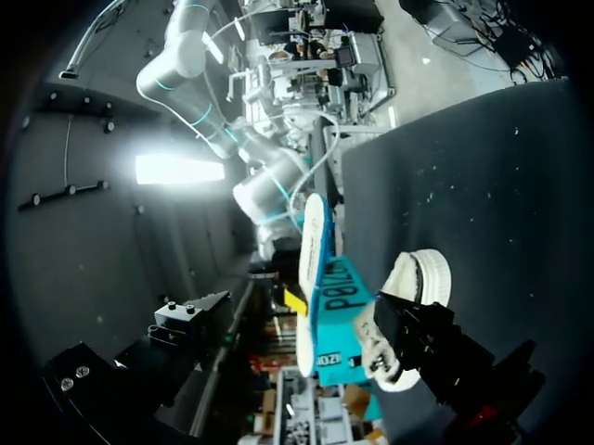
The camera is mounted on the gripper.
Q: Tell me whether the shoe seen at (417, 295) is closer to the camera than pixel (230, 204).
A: yes
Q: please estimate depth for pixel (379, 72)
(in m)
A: 1.283 meters
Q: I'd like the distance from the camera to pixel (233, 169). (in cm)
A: 507.3 centimeters
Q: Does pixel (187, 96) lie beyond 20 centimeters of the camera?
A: yes
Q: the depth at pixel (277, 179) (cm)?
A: 40.6 centimeters
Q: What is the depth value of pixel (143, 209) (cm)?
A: 198.3 centimeters
